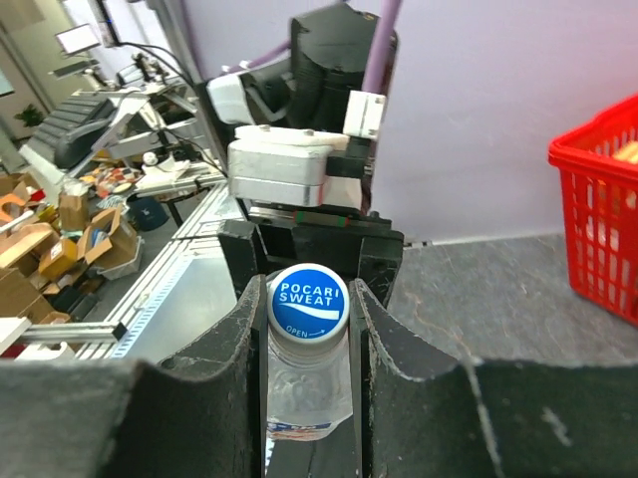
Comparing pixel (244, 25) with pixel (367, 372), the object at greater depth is pixel (244, 25).
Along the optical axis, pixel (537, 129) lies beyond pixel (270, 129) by 48.4 cm.
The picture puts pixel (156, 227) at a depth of 307.0 cm.
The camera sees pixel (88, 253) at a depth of 245.8 cm.
